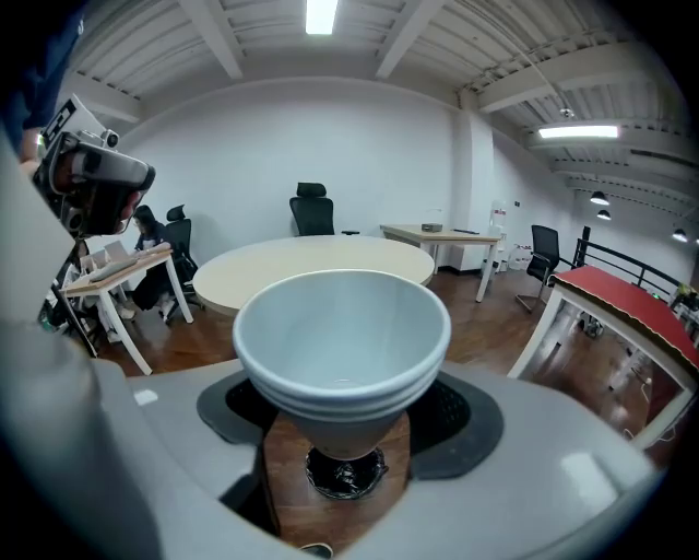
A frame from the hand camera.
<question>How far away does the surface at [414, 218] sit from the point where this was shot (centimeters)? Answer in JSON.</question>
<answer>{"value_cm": 189.5}</answer>
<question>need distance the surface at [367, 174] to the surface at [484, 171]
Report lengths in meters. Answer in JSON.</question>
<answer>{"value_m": 1.572}</answer>
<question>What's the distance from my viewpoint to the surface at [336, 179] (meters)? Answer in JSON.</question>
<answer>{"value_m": 1.601}</answer>
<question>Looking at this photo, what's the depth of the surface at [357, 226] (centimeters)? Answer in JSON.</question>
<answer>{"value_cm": 183.0}</answer>
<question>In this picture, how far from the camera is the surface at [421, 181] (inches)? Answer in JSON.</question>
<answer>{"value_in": 68.3}</answer>
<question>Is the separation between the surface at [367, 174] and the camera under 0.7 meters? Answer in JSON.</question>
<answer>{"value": false}</answer>
